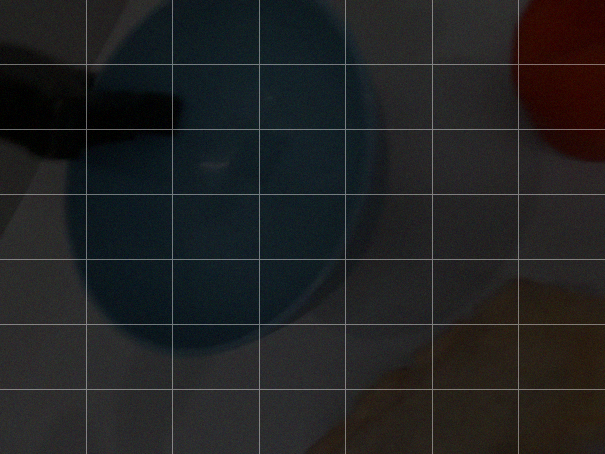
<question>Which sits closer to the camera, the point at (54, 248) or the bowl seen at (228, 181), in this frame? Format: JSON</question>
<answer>{"result": "bowl seen at (228, 181)"}</answer>
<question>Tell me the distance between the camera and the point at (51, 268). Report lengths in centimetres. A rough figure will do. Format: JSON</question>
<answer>{"result_cm": 49}</answer>
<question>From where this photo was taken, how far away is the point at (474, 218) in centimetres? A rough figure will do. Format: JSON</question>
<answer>{"result_cm": 27}</answer>
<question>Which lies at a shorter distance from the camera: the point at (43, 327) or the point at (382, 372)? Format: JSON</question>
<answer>{"result": "point at (382, 372)"}</answer>
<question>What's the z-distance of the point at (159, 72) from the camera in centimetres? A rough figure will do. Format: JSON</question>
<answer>{"result_cm": 29}</answer>
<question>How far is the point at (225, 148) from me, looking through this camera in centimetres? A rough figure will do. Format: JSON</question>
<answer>{"result_cm": 31}</answer>
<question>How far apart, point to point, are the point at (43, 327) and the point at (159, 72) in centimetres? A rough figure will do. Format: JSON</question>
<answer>{"result_cm": 27}</answer>
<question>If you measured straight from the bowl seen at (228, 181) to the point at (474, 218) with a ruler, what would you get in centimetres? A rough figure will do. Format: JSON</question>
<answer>{"result_cm": 13}</answer>
